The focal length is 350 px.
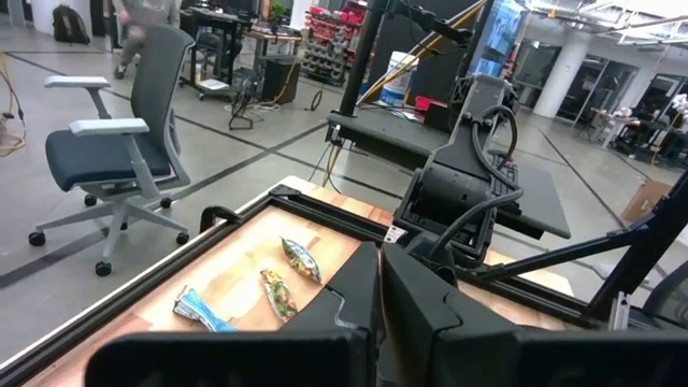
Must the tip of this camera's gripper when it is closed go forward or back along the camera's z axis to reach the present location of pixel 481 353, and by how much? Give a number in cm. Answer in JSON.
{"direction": "back", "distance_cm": 6.6}

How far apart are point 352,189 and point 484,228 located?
2673mm

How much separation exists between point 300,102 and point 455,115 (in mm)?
4776

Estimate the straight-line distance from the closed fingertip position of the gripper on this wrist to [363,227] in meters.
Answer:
0.713

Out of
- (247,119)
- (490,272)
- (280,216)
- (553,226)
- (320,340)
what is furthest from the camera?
(247,119)

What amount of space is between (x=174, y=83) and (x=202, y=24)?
284.3cm

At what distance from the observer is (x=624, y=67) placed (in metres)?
5.068

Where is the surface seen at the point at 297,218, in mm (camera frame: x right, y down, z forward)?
(-114, 50, 799)

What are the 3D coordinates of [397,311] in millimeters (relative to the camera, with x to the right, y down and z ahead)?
(12, 27, 81)

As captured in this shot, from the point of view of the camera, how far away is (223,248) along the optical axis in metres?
0.649

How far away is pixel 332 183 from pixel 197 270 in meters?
2.437

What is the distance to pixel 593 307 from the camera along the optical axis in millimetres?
674

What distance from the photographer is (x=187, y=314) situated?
48.5 centimetres

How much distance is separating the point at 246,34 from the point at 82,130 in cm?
327.7

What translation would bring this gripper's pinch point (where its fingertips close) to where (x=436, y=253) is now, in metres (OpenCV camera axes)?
(0.057, 0.023, 0.150)

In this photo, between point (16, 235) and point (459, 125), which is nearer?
point (459, 125)

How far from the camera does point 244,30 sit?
13.161ft

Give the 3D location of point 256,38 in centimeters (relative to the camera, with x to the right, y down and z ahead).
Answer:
(-106.6, -186.2, 406.7)

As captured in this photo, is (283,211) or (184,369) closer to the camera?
(184,369)

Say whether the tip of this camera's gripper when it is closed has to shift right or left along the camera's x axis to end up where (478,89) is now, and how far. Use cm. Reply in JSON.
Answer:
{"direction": "right", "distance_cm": 14.8}

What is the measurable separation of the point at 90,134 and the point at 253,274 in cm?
104.9

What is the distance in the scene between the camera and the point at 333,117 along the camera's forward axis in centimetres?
111.4

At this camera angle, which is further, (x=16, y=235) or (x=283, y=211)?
(x=16, y=235)

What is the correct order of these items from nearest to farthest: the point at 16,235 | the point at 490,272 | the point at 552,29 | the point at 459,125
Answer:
the point at 459,125
the point at 490,272
the point at 16,235
the point at 552,29

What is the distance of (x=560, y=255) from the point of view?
650 mm

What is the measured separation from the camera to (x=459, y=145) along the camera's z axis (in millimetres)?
358

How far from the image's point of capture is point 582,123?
18.135 ft
